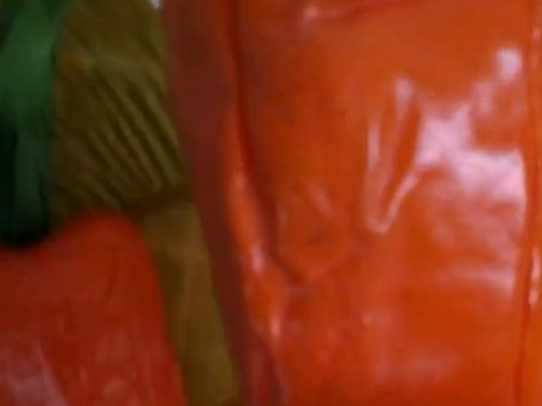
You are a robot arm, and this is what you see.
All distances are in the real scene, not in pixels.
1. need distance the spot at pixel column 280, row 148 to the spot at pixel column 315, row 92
5 mm
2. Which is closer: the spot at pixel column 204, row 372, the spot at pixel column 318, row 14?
The spot at pixel column 318, row 14
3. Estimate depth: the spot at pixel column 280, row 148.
83 mm
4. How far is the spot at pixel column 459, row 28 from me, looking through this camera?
80 mm
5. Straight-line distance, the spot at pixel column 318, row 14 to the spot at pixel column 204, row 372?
151 mm
